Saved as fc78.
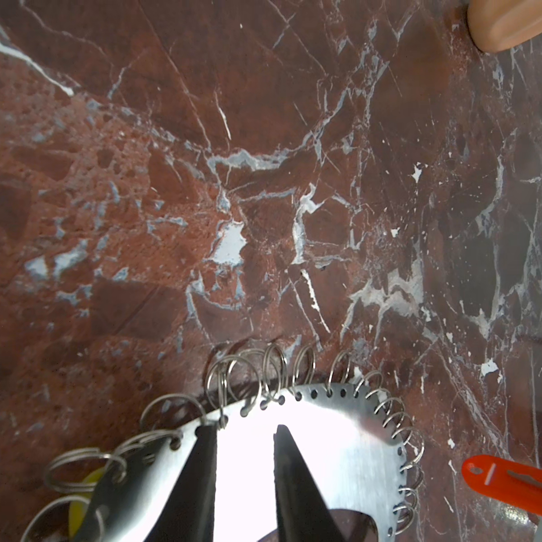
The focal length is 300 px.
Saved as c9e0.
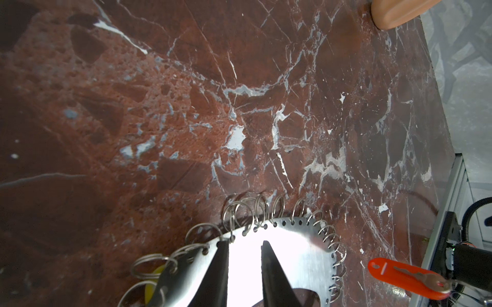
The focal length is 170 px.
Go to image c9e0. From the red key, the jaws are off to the left as seen in the photo.
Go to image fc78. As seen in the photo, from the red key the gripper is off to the left.
